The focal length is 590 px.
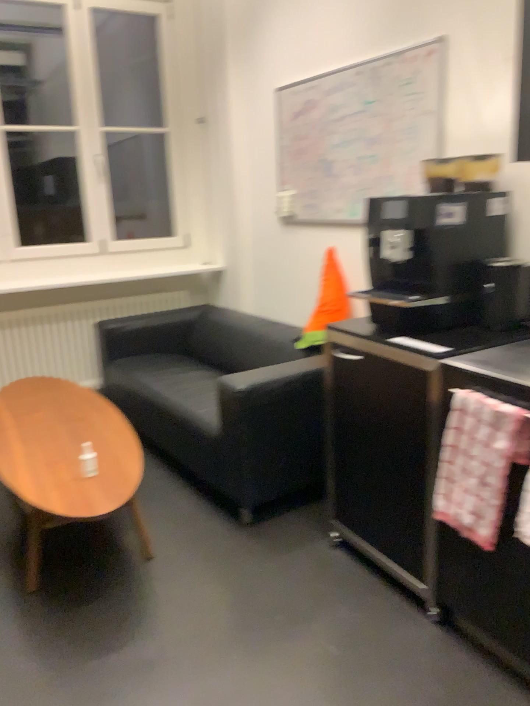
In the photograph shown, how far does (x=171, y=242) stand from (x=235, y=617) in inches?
113

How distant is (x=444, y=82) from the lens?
2.26 m

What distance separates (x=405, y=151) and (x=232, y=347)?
1456 millimetres

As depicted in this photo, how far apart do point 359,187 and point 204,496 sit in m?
1.62

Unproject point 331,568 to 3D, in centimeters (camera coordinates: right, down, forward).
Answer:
(25, 84, 222)

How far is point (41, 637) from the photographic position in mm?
1924

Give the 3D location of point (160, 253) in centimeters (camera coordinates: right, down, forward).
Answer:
(-74, -65, 421)

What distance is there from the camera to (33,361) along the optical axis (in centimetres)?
374

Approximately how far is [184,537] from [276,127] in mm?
2173

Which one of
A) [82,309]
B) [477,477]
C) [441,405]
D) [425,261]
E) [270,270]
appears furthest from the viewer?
[82,309]

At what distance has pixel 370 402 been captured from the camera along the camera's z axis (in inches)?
81.6

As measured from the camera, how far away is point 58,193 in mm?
3854

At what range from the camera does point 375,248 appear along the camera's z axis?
194 centimetres

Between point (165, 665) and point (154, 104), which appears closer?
point (165, 665)

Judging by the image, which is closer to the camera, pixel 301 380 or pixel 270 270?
pixel 301 380

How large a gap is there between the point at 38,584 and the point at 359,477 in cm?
124

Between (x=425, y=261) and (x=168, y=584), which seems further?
(x=168, y=584)

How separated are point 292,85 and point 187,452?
6.41ft

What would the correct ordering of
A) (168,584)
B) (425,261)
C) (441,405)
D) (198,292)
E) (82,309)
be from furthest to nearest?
(198,292) → (82,309) → (168,584) → (425,261) → (441,405)

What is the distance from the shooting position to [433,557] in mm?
1808

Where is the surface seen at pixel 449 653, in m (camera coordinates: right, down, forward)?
(0.57, 0.94, 1.80)

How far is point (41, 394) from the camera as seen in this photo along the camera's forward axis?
3.02 meters

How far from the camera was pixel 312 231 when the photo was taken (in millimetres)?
3291
